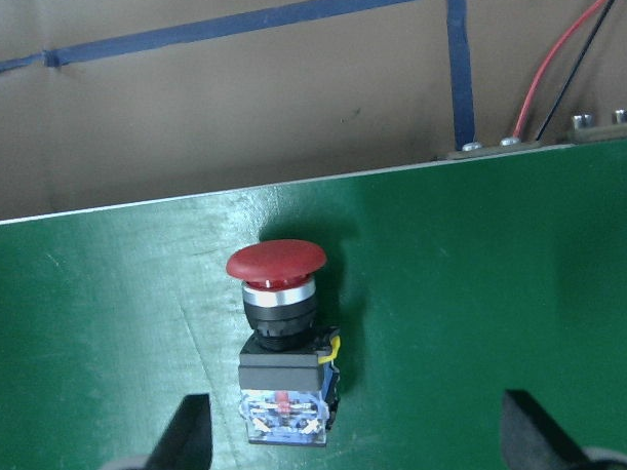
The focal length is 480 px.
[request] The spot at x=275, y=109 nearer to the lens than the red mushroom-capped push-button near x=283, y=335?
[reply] No
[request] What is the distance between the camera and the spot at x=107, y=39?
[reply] 0.282 metres
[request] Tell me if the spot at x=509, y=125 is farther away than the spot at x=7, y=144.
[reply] No
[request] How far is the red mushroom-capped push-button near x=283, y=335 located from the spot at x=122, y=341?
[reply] 0.092 metres
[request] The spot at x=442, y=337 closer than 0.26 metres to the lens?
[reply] Yes
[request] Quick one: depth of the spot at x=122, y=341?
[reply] 0.232 metres
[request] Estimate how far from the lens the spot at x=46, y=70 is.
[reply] 0.293 metres
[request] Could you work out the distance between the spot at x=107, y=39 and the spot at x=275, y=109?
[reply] 0.111 metres
